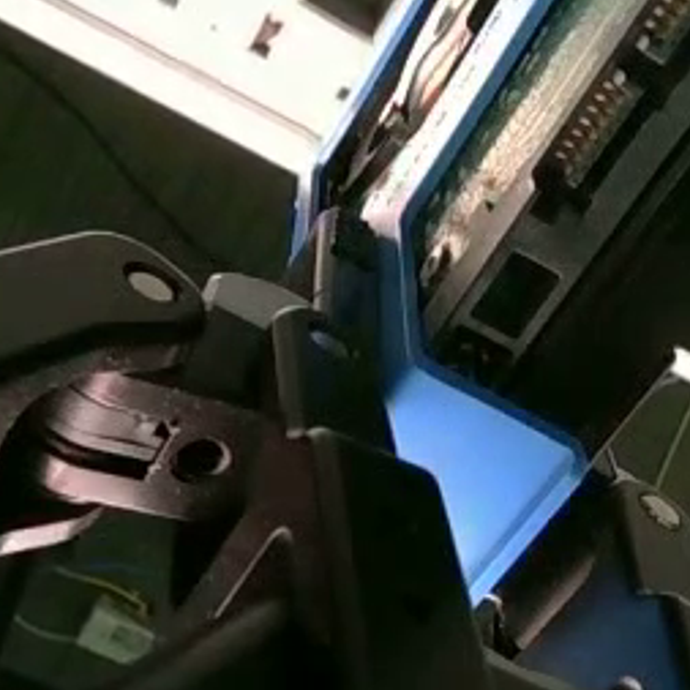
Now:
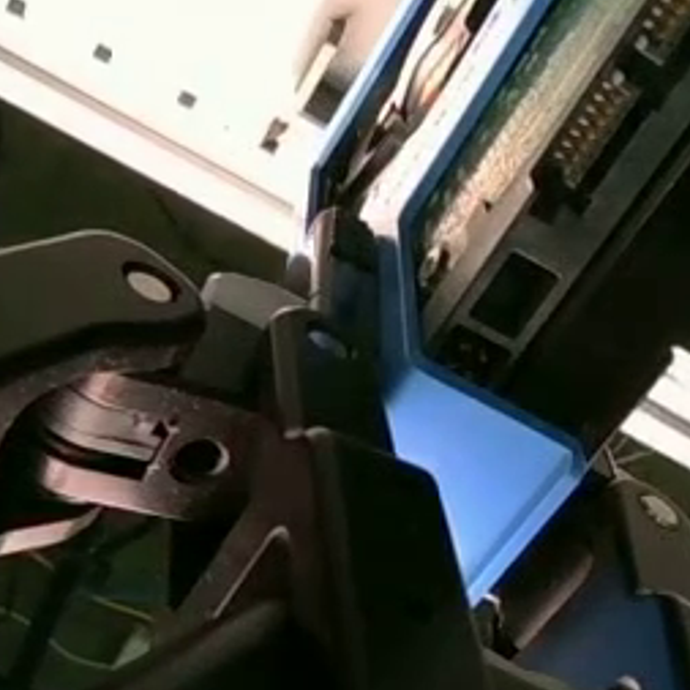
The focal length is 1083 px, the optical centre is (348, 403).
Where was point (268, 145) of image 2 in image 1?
[259, 49]
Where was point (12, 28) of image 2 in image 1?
out of view
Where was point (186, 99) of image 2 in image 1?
out of view
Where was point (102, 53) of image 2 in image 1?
out of view
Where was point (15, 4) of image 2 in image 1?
out of view
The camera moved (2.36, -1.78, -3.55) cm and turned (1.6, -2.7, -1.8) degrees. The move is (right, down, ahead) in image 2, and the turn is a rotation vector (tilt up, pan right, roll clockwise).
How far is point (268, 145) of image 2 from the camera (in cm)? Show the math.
Match in image 1: (259, 49)
Lens distortion: small
With the camera's turn undone = (259, 49) rotated by (-1.6, 2.7, 1.8) degrees = (321, 81)
Disparity in y = 81 - 145 = -64 px
Pixels from centre = 81 - 403 = -322 px
Depth = (focal length * move down - pixels from centre * move ahead) / disparity = (1083 * (-1.78) - (-322) * (-3.55)) / (-64) = (-1927.74 - 1143.1) / (-64) = -3070.84 / (-64) = 48.0 cm
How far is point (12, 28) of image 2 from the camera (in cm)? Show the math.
Match in image 1: out of view, so can't triangulate
Depth by eye ~ 45.1 cm
